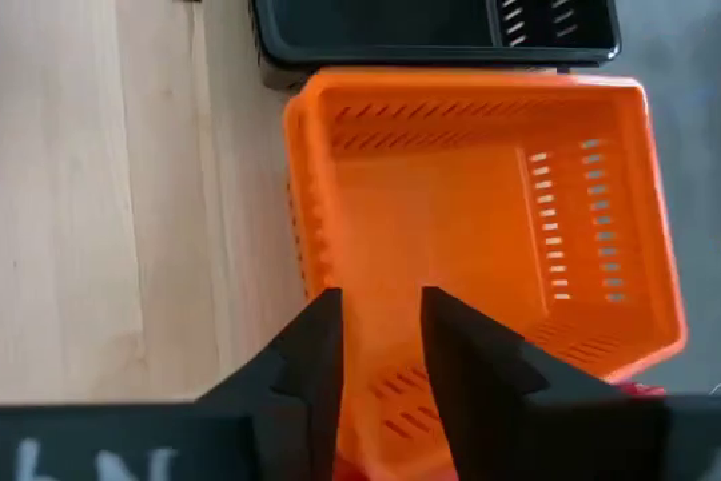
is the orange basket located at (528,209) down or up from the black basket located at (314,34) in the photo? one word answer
Down.

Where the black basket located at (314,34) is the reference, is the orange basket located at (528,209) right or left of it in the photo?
Right.

